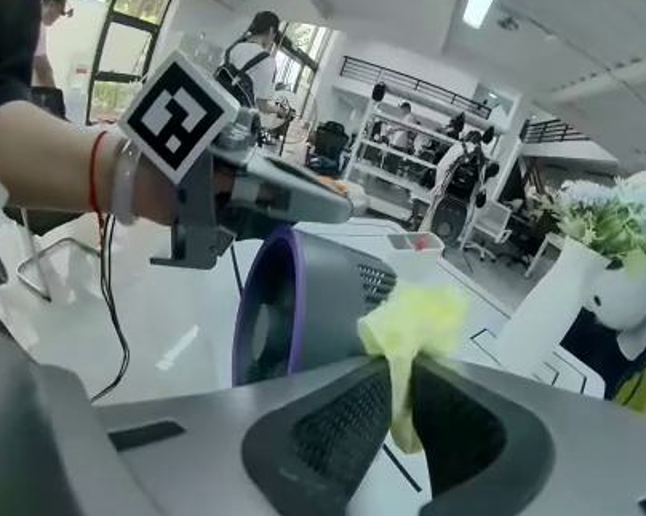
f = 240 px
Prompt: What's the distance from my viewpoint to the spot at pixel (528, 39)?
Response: 1.458 m.

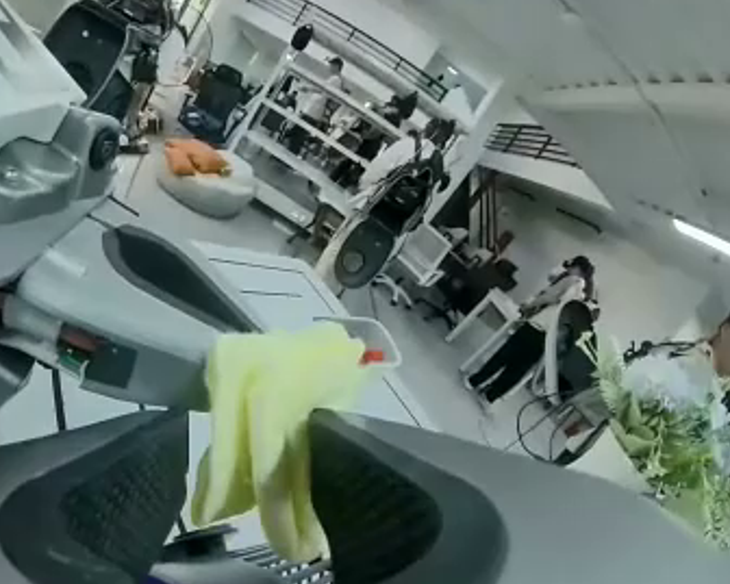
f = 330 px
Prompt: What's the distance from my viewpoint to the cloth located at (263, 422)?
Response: 0.092 m.

